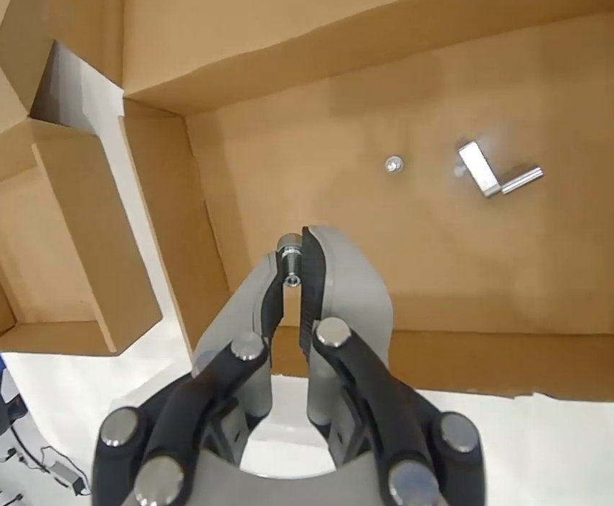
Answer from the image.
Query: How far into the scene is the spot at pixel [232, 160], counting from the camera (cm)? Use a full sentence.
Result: The spot at pixel [232, 160] appears at a camera distance of 28.4 centimetres.
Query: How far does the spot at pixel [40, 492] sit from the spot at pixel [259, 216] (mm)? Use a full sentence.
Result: The 3D distance between the spot at pixel [259, 216] and the spot at pixel [40, 492] comes to 3306 millimetres.
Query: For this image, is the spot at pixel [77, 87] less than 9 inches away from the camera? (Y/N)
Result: N
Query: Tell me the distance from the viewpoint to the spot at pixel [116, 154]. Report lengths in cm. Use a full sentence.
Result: Along the camera's viewing axis, the spot at pixel [116, 154] is 32.7 centimetres out.
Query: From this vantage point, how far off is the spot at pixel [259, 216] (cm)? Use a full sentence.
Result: In this image, the depth of the spot at pixel [259, 216] is roughly 29.1 centimetres.
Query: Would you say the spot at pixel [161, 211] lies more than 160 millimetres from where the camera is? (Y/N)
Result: Y
